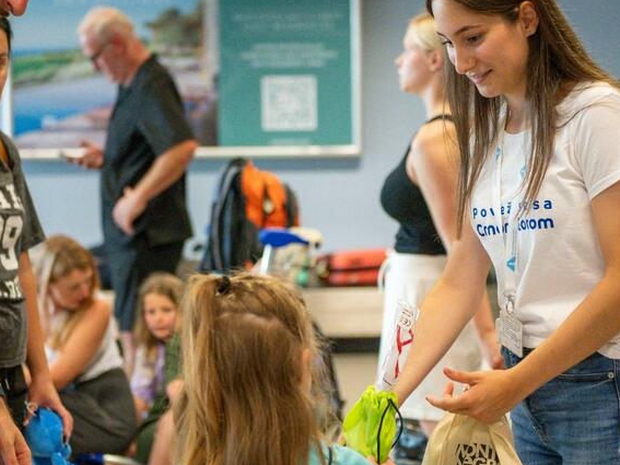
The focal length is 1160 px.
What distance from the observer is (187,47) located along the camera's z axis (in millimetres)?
8658

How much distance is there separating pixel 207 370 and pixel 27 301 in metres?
1.10

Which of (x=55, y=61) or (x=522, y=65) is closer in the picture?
(x=522, y=65)

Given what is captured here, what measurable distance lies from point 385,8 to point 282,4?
0.80 m

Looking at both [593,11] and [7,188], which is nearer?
[7,188]

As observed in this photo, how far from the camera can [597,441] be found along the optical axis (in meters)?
1.83

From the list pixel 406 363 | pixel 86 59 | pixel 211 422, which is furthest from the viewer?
pixel 86 59

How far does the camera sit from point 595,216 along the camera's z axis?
5.91 ft

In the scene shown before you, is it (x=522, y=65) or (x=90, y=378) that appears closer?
(x=522, y=65)

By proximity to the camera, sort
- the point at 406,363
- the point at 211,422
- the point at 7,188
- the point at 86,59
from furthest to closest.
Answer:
the point at 86,59
the point at 7,188
the point at 406,363
the point at 211,422

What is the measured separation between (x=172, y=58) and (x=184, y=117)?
3787 millimetres

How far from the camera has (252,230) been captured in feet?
17.9

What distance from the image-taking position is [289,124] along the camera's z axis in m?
8.70

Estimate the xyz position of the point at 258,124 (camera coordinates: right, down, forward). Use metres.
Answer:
(-0.38, -0.81, 8.69)

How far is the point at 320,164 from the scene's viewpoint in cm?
878

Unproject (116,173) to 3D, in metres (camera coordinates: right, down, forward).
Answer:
(-0.84, -0.26, 5.02)

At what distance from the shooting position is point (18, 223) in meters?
2.58

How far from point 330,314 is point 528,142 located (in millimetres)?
6188

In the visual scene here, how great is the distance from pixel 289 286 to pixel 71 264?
2606mm

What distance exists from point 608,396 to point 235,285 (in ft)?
2.00

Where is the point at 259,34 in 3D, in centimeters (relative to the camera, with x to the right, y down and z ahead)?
(-38, -147, 869)

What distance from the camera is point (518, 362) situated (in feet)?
6.24

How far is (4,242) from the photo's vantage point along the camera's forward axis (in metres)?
2.54
